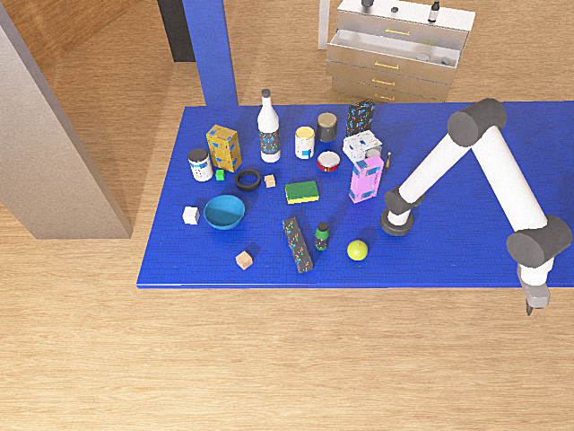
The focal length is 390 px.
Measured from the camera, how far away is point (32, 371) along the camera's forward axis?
1.850m

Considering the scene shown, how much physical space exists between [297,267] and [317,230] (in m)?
0.137

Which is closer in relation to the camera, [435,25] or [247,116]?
[247,116]

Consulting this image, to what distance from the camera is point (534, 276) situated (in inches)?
33.70

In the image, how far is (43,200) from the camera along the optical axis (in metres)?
2.029

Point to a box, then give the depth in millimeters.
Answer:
(366, 179), 1315 millimeters

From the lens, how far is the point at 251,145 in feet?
5.262

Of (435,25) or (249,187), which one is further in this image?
(435,25)

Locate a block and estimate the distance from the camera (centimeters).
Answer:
(244,259), 122.4 centimeters

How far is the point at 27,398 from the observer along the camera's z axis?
5.830 ft

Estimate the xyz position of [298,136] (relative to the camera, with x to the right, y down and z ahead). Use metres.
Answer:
(0.043, -0.301, 1.467)

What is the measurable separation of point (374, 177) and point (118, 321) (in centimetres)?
150.5

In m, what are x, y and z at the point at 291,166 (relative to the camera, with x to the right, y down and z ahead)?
(0.016, -0.192, 1.522)

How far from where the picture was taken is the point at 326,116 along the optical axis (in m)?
1.559

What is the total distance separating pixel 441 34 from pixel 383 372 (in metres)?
2.103

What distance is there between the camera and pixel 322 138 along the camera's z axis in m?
1.585

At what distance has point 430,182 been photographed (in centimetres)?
106.7

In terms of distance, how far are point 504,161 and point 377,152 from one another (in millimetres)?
577
